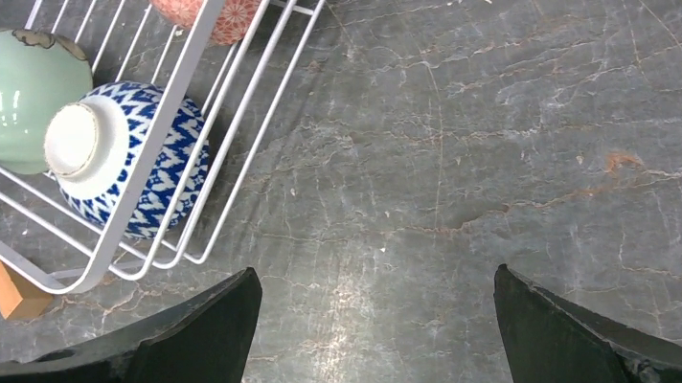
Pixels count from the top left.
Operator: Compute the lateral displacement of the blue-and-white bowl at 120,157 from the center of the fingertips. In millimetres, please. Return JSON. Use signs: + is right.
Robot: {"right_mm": -161}
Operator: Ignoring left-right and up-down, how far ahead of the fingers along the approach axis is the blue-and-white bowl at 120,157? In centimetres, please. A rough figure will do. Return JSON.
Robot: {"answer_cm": 12}
